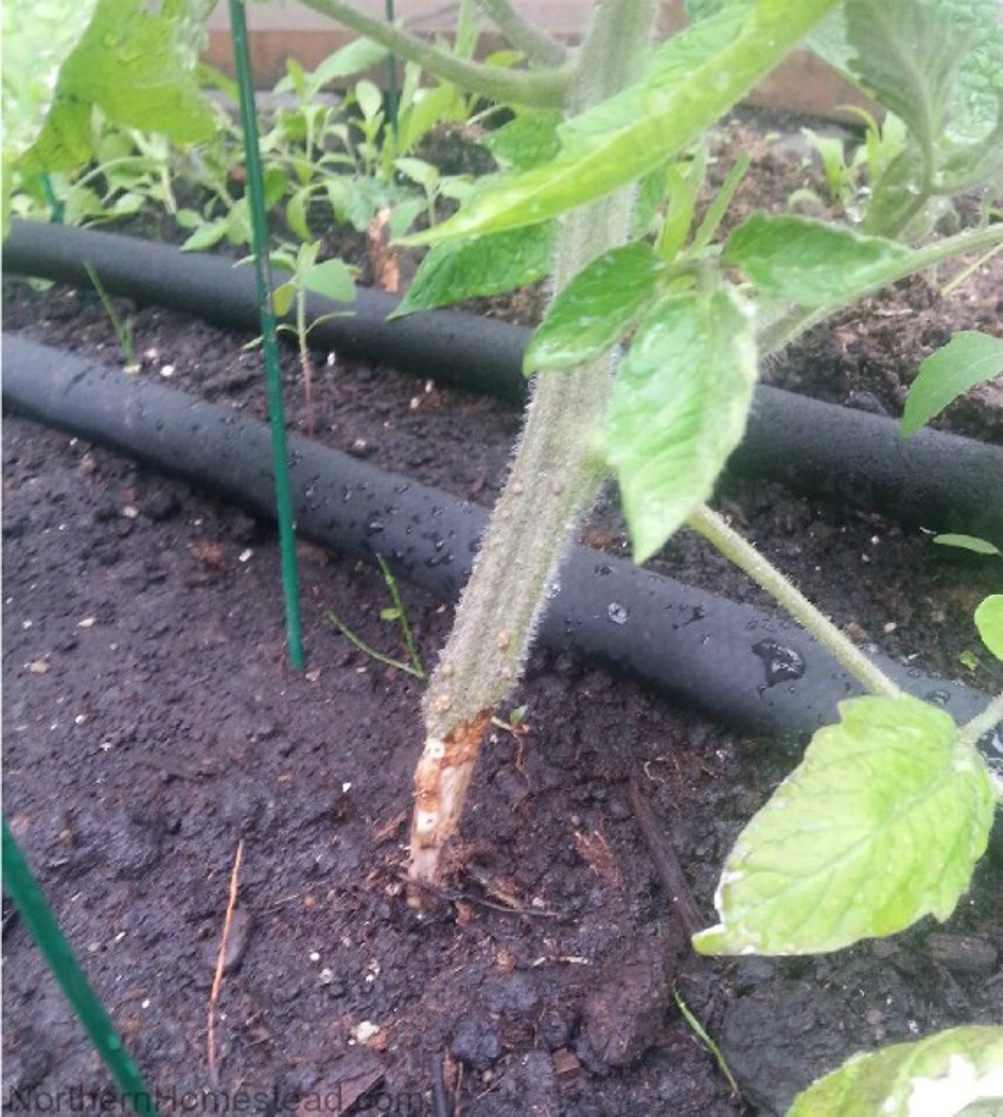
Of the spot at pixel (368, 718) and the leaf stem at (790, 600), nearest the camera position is the leaf stem at (790, 600).
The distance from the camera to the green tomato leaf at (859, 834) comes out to 22.7 cm.
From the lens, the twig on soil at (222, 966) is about 30.9 cm away.
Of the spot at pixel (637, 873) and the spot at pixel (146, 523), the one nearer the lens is the spot at pixel (637, 873).
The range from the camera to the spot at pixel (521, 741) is 35.3 cm.
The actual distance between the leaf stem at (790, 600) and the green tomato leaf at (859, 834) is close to 5.5 cm.
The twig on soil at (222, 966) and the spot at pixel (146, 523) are 16.2 cm apart.
